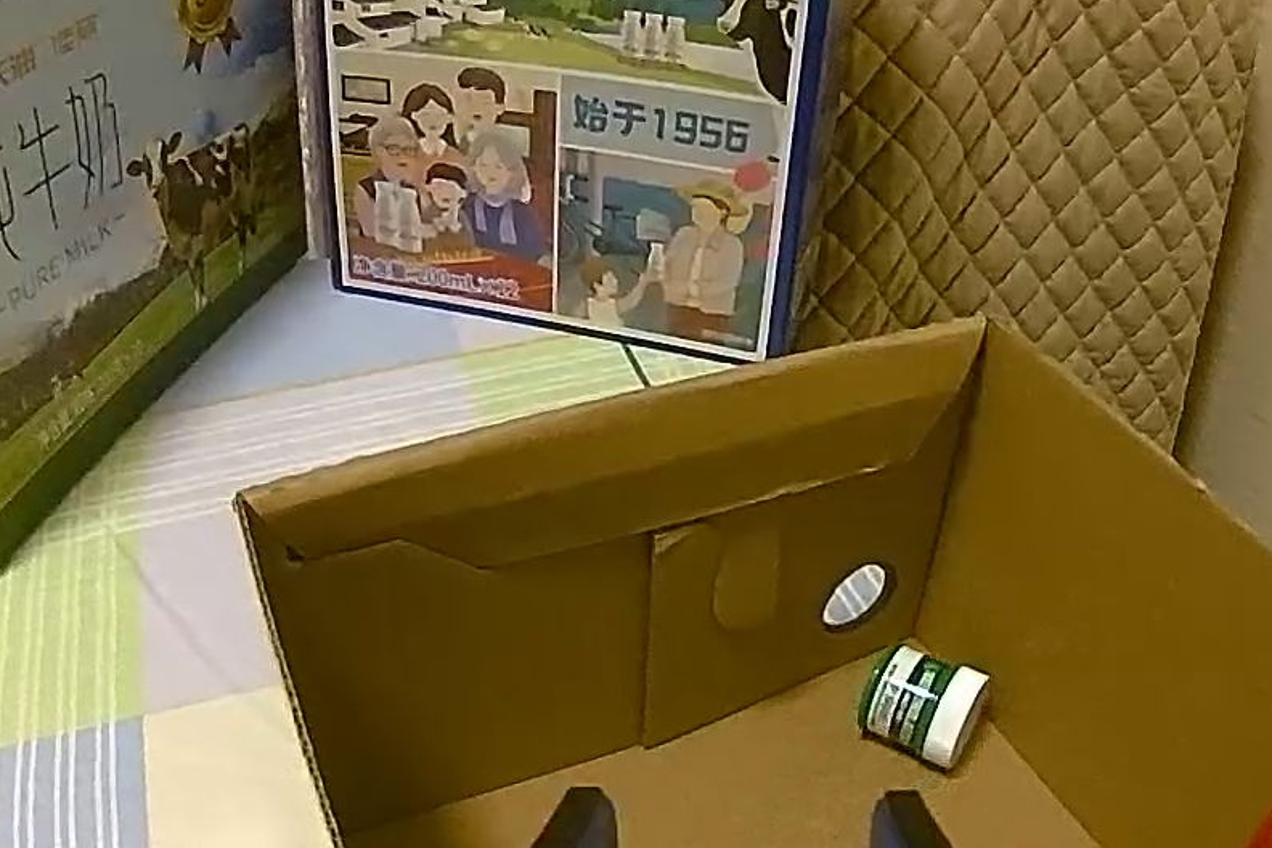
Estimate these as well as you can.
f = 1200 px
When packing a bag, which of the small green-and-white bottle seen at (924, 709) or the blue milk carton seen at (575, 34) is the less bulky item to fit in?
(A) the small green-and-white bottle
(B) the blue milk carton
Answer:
A
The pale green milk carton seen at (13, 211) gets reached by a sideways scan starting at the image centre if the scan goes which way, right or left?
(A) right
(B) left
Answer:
B
